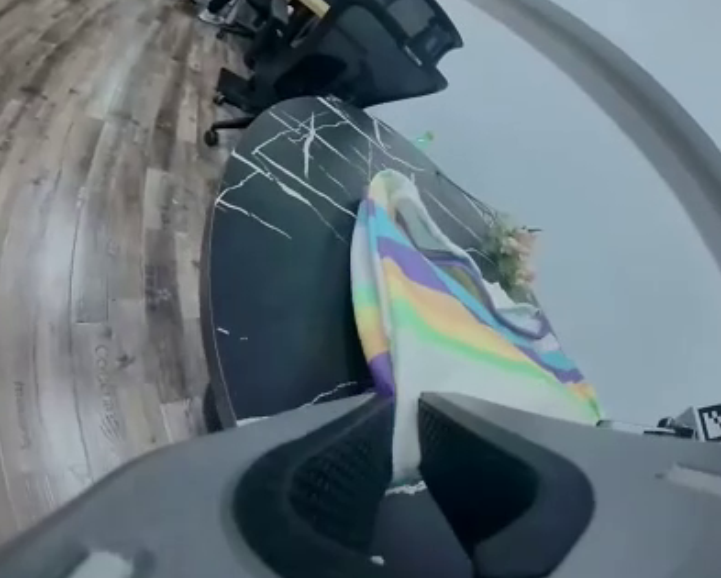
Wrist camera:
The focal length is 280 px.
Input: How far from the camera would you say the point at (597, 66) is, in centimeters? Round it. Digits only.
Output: 65
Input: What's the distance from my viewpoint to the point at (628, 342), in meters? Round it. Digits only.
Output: 0.69
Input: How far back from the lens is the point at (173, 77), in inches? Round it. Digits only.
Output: 43
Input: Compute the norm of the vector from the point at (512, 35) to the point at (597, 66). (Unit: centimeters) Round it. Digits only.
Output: 44
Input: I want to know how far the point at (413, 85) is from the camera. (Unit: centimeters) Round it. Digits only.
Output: 85
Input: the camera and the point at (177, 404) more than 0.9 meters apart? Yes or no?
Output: no
